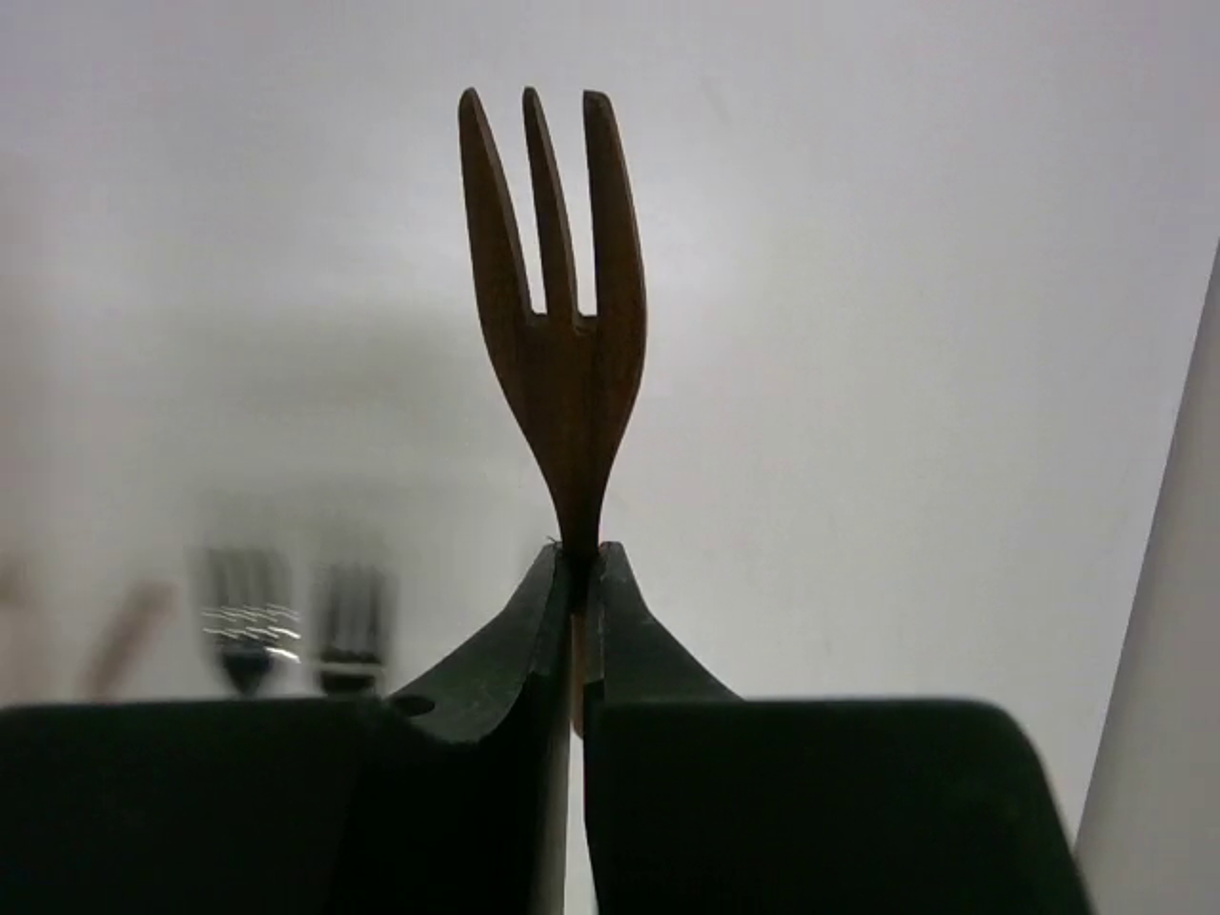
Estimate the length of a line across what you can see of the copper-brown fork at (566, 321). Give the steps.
True size ≈ 2.7 cm
Edges: (483, 331), (644, 313)
Apparent size = √((644 − 483)² + (331 − 313)²) = 162 px
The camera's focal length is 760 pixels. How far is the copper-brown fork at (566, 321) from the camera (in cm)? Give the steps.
Distance from the camera = focal length × true size ÷ apparent size = 760 × 2.7 ÷ 162 = 12.7 cm
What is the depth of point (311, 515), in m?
0.273
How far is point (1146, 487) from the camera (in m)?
0.387
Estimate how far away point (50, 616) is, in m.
0.252
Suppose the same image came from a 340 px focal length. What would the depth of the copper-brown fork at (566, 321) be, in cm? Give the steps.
Distance from the camera = focal length × true size ÷ apparent size = 340 × 2.7 ÷ 162 = 5.7 cm
